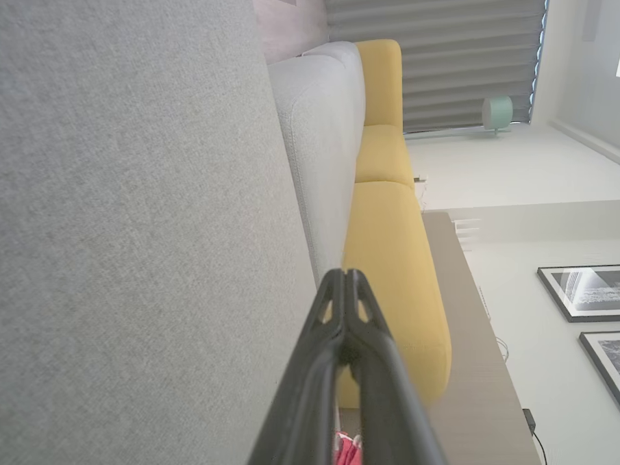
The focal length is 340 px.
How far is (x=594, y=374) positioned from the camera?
1.215 meters

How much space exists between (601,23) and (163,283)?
12.814 ft

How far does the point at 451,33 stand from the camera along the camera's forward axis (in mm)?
2951

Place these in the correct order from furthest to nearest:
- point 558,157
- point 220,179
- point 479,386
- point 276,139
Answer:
point 558,157 > point 479,386 > point 276,139 > point 220,179

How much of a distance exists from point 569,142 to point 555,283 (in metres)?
1.768

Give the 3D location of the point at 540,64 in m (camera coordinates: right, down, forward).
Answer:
(2.189, -1.606, 2.937)

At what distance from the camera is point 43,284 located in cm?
14.0

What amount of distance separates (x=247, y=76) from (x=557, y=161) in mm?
2864

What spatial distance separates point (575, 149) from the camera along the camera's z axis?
253.6 centimetres

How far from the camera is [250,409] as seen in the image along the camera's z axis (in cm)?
30.1

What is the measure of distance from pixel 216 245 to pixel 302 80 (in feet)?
2.132

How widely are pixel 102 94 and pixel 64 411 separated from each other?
14.2 centimetres

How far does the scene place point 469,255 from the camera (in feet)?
6.412

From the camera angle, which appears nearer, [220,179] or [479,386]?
[220,179]

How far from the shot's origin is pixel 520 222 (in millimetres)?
1939

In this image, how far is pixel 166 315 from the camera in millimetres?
203

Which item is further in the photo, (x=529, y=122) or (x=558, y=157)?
(x=529, y=122)

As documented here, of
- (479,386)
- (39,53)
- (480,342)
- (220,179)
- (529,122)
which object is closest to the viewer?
(39,53)

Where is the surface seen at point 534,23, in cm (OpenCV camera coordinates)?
(204.3, -192.1, 280.0)

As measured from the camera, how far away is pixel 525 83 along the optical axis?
3066 mm

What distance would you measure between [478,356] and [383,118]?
1980 millimetres

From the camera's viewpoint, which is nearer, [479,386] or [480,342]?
[479,386]

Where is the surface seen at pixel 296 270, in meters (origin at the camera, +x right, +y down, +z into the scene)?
(-0.017, 0.050, 0.440)
